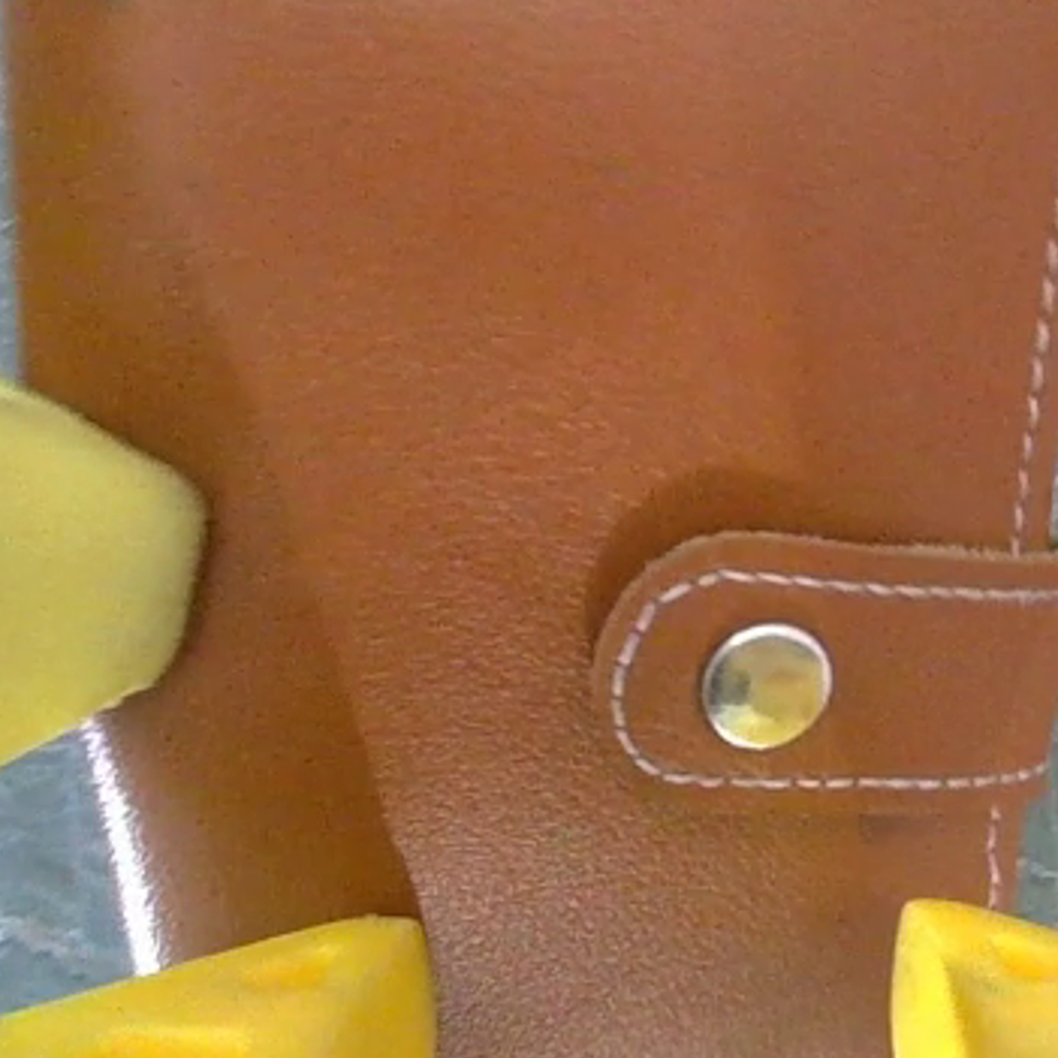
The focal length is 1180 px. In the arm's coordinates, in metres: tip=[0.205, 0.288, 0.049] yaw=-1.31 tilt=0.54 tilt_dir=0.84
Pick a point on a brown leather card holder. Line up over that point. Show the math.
Brown leather card holder: at (577, 275)
Spot straight below the gripper: (663, 952)
Offset right in the image ≈ -0.002 m
Offset up in the image ≈ 0.052 m
Image right, in the arm's axes = (cos(yaw), sin(yaw)) = (cos(-1.31), sin(-1.31)) = (0.258, -0.966)
Image up, in the arm's axes = (-sin(yaw), cos(yaw)) = (0.966, 0.258)
Move = offset right × image right + offset up × image up = -0.002 × (0.258, -0.966) + 0.052 × (0.966, 0.258) = (0.050, 0.015) m
New position = tip + move = (0.205, 0.288) + (0.050, 0.015) = (0.255, 0.303) m
Distance to move = √(0.050² + 0.015²) = 0.052 m
Lined up before moving (within 0.02 m)? 0.052 ≥ 0.02, so no
